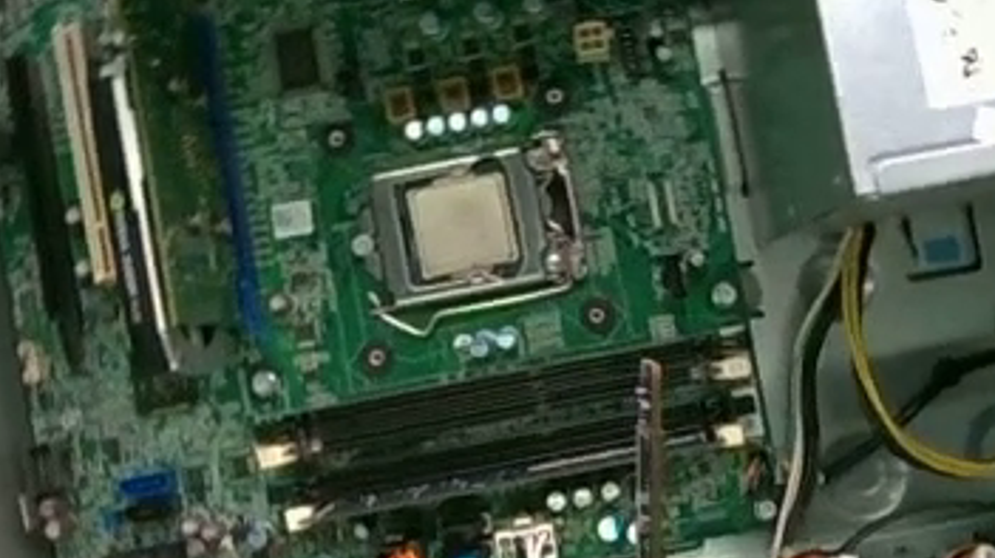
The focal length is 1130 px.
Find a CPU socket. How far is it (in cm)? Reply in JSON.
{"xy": [480, 225], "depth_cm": 37.1}
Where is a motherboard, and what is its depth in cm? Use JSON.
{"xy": [361, 182], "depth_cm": 37.8}
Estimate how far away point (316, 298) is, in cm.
37.7
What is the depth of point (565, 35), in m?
0.38
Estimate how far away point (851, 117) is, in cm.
23.5
